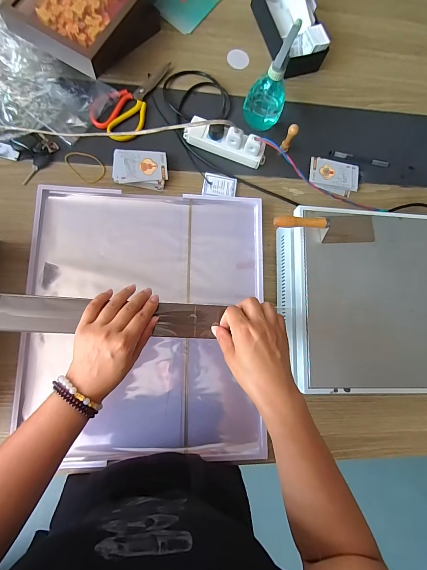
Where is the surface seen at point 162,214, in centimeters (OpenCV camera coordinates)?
(-10.8, -14.9, 62.2)

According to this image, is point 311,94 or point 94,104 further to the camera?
point 311,94

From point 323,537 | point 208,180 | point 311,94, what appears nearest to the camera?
point 323,537

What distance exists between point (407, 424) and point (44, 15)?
3.600ft

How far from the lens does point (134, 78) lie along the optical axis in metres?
0.655

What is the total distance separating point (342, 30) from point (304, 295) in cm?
73.0

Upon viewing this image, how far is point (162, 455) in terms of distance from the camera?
0.478 metres

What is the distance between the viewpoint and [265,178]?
66.9cm

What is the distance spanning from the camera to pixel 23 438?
1.024 feet

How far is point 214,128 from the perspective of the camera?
615 millimetres

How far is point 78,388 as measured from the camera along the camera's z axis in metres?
0.336

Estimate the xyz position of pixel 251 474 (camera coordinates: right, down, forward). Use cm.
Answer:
(7.1, 35.3, 54.9)

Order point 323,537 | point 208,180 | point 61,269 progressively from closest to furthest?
point 323,537 < point 61,269 < point 208,180

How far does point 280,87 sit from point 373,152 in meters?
0.275

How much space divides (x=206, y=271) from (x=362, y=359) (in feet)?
1.071

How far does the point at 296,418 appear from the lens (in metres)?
0.303

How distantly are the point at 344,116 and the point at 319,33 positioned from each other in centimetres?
17.9

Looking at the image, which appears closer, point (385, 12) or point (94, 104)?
point (94, 104)

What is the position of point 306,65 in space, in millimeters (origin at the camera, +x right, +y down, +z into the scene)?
(217, -511, 686)

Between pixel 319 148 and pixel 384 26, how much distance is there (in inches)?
16.20

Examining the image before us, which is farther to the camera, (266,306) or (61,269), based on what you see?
(61,269)

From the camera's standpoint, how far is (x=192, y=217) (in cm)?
62.3

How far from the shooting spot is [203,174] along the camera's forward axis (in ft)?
2.103
